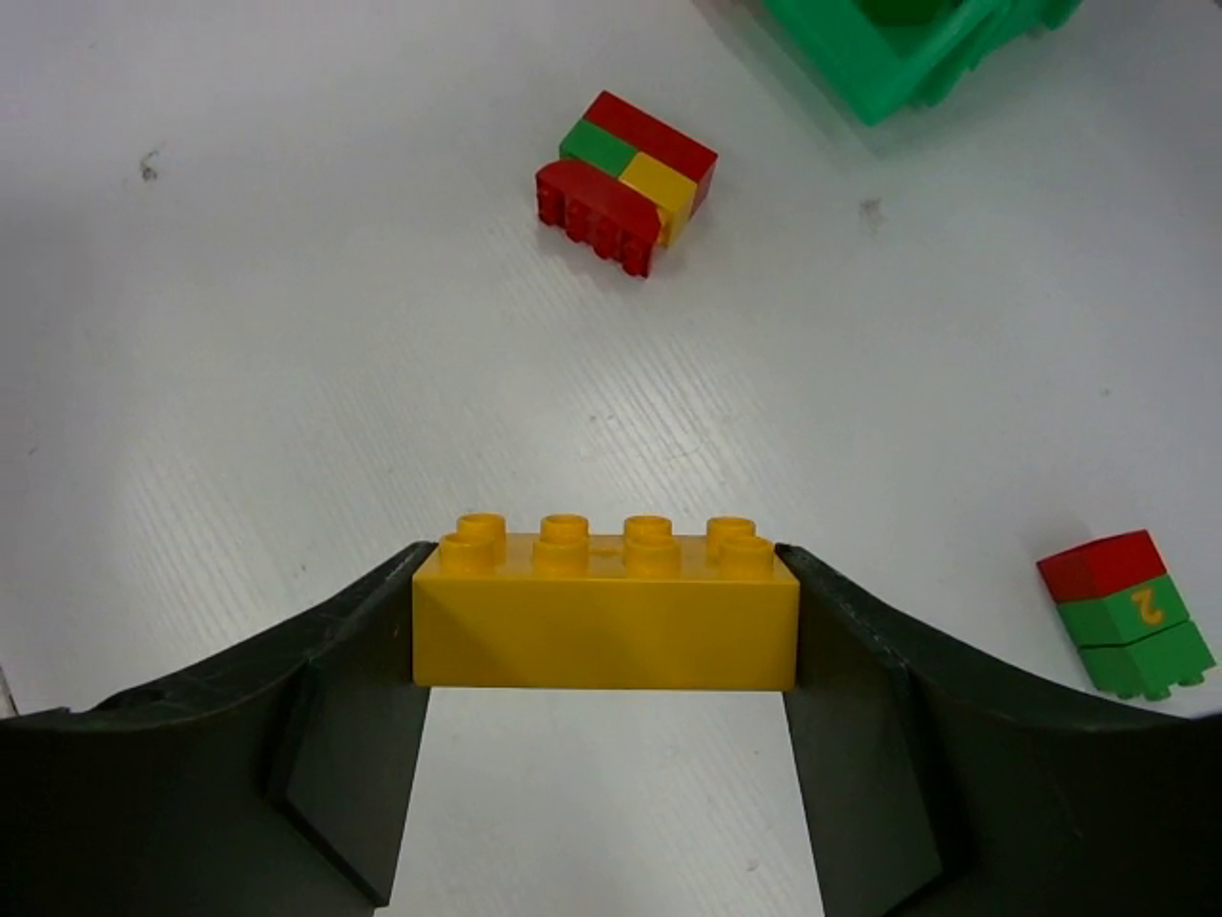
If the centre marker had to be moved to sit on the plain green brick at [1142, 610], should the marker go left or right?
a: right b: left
a
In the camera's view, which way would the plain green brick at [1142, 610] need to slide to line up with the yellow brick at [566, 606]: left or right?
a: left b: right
a
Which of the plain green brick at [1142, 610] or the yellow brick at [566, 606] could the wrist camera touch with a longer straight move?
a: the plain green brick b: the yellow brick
a
